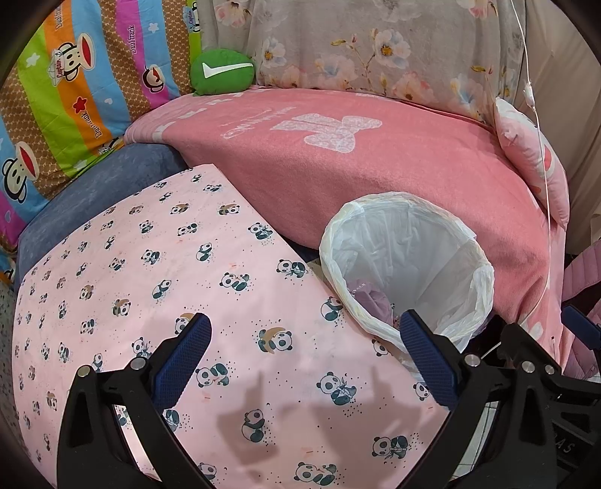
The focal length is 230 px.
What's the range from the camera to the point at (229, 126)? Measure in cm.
It's roughly 51.8 centimeters from the lens.
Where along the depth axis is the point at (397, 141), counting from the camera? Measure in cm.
Estimated at 45.3 centimeters.
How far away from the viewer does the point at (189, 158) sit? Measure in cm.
I'd estimate 59.5 centimeters.
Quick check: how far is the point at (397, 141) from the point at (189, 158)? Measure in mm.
~571 millimeters
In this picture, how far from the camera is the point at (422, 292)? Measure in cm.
It's roughly 40.5 centimeters from the lens.
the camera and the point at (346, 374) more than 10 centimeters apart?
yes
